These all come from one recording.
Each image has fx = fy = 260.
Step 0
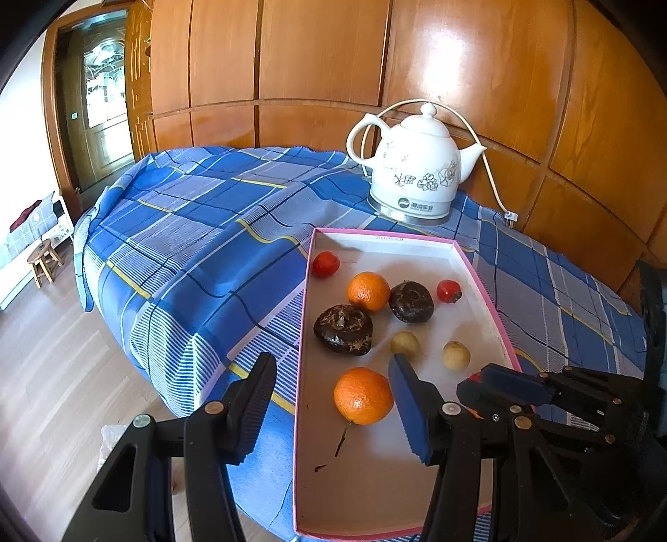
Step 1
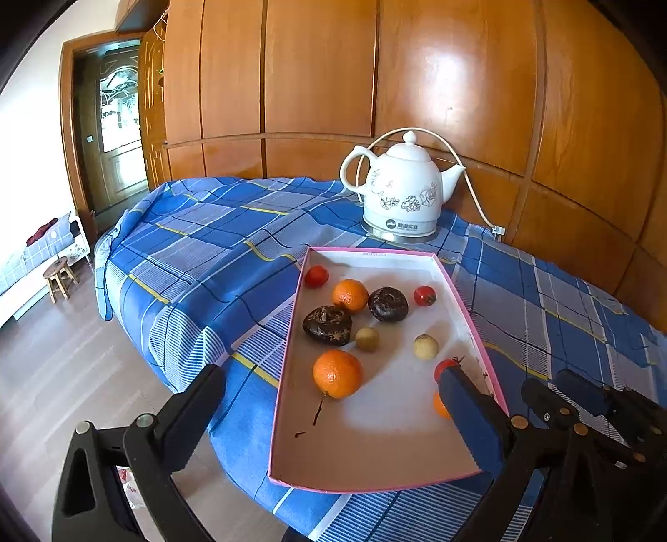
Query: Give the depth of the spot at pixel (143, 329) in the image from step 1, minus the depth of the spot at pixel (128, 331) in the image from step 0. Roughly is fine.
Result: 62mm.
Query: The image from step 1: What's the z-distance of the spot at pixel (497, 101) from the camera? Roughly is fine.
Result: About 345mm.
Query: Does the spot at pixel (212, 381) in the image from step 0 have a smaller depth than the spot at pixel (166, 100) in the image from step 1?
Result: Yes.
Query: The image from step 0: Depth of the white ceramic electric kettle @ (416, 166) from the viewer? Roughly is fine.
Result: About 330mm.
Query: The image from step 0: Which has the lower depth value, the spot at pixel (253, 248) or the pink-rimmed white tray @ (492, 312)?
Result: The pink-rimmed white tray @ (492, 312).
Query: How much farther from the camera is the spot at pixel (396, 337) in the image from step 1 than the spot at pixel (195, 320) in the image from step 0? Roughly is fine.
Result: 39mm.
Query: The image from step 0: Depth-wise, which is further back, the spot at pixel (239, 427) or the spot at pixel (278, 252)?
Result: The spot at pixel (278, 252).
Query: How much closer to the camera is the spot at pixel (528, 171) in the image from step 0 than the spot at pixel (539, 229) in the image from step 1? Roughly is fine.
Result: 62mm.
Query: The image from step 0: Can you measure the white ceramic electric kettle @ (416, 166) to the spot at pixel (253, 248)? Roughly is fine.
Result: About 259mm.
